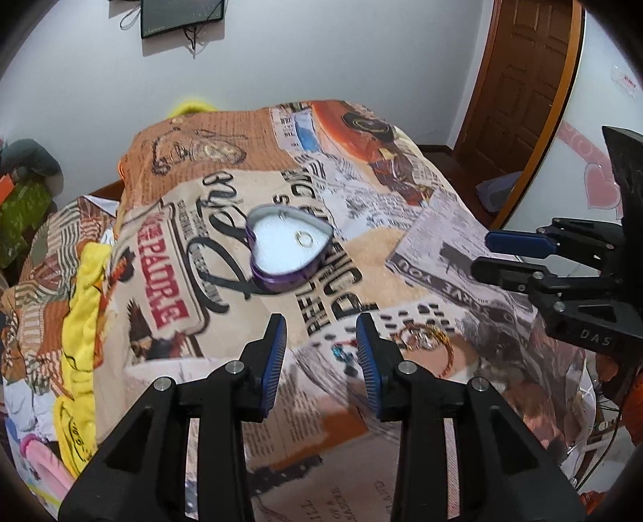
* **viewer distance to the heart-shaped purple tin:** 0.276 metres
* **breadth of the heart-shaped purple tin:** 0.085 metres
